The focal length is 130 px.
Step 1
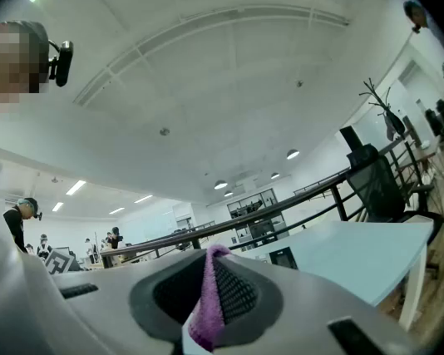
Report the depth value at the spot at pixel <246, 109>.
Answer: 3.20 metres
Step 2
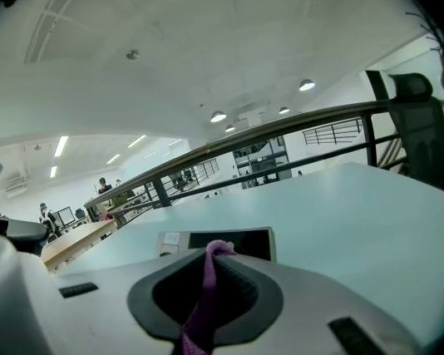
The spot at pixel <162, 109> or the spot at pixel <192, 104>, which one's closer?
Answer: the spot at pixel <162, 109>
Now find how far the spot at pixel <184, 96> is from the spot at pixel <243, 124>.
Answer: 3.25 metres
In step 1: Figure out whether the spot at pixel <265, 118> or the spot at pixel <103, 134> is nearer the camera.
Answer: the spot at pixel <103, 134>
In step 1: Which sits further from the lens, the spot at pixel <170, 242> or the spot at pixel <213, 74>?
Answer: the spot at pixel <213, 74>
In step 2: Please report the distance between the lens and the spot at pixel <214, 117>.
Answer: 3.69 metres
